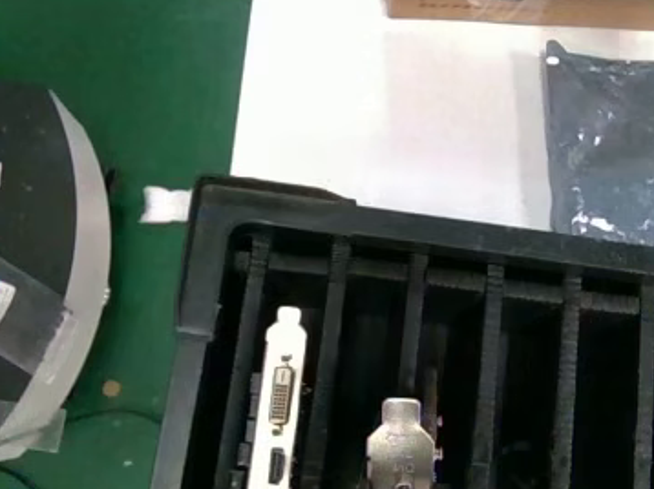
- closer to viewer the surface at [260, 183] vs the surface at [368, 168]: The surface at [260, 183].
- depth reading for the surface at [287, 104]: 20.1 in.
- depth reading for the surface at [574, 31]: 20.4 in.
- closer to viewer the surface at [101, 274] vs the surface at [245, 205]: The surface at [245, 205].
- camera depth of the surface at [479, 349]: 13.6 in.
